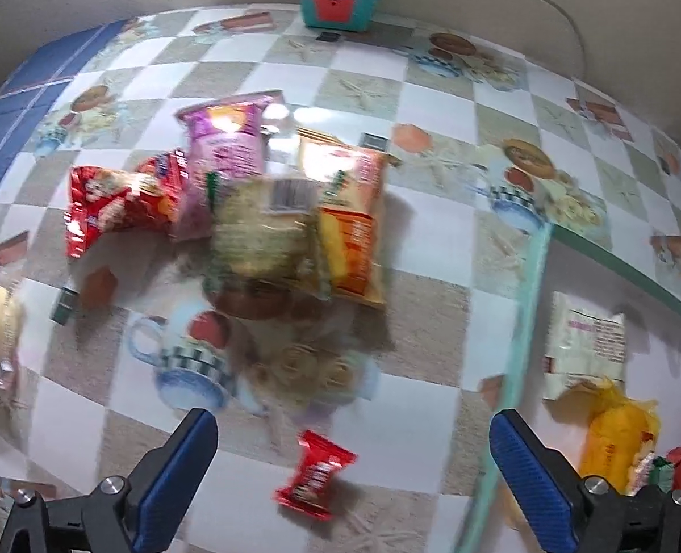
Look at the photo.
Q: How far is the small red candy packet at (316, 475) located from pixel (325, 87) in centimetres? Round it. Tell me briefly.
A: About 28 cm, straight-line.
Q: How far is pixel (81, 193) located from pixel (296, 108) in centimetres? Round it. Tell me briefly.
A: About 17 cm, straight-line.
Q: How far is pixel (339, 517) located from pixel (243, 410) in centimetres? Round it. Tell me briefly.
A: About 8 cm, straight-line.
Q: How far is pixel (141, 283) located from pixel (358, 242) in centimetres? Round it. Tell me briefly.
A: About 13 cm, straight-line.
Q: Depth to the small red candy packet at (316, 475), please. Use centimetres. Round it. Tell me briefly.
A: About 14 cm.
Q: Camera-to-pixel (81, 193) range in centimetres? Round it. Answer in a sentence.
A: I'd say 17 cm.
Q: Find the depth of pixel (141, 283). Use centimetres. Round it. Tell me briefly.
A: Looks like 19 cm.
